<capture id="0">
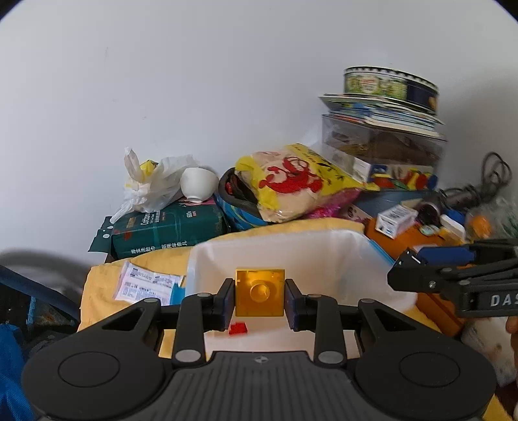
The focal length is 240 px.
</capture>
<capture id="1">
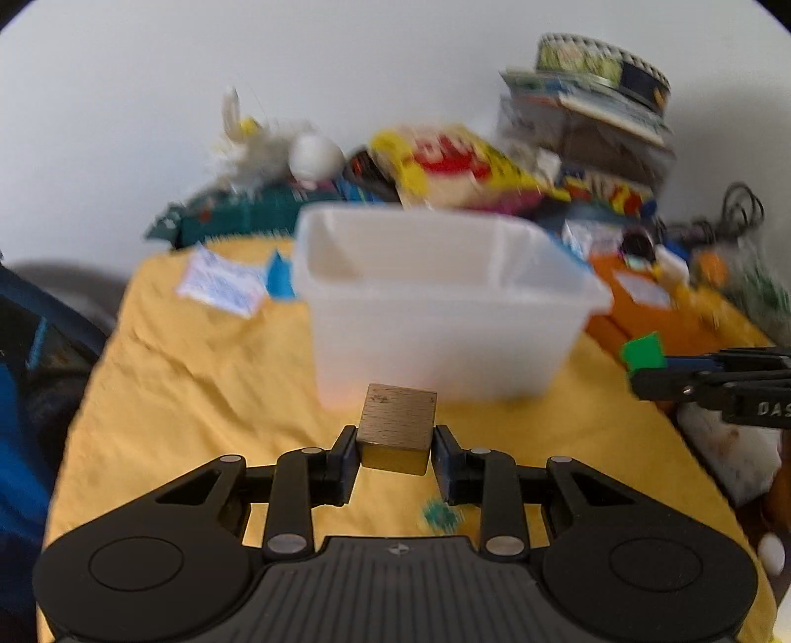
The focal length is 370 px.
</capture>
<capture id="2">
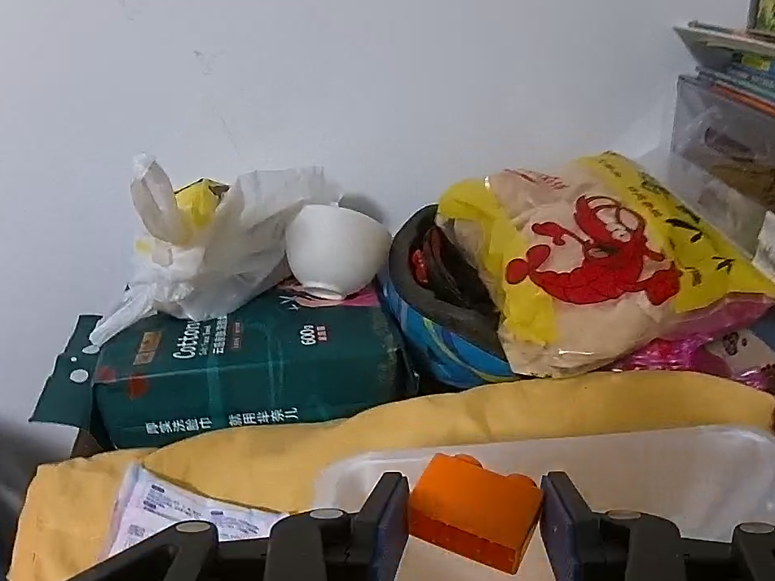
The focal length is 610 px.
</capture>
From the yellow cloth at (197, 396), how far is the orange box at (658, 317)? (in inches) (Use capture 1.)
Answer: Approximately 21 inches.
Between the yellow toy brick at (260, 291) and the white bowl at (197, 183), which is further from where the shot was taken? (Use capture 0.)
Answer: That's the white bowl.
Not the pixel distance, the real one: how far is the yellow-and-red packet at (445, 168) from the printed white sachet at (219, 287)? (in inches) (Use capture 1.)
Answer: It comes to 14 inches.
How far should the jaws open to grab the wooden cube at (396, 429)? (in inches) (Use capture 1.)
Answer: Around 1 inch across.
